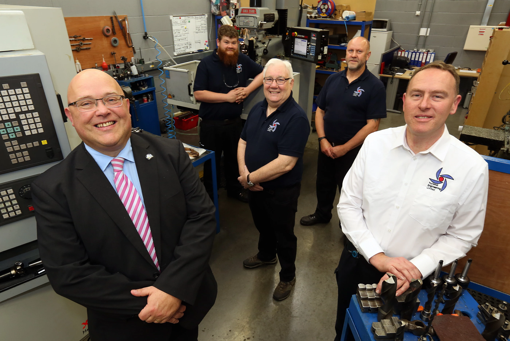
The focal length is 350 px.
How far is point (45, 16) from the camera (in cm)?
111.7
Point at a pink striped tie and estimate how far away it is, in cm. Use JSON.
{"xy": [133, 206], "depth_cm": 101.7}
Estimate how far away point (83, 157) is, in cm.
98.7
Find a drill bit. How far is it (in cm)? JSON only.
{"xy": [431, 292], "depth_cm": 90.6}
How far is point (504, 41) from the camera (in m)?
2.276
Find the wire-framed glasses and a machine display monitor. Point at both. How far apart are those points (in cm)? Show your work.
Wire-framed glasses: pixel (94, 103), depth ≈ 98.0 cm
Machine display monitor: pixel (306, 43), depth ≈ 236.1 cm
Difference in the image plane ≈ 104.6 cm
Depth difference = 236.1 − 98.0 = 138.1 cm
Distance = √(difference in the image plane² + depth difference²) = √(104.6² + 138.1²) = 173.2 cm
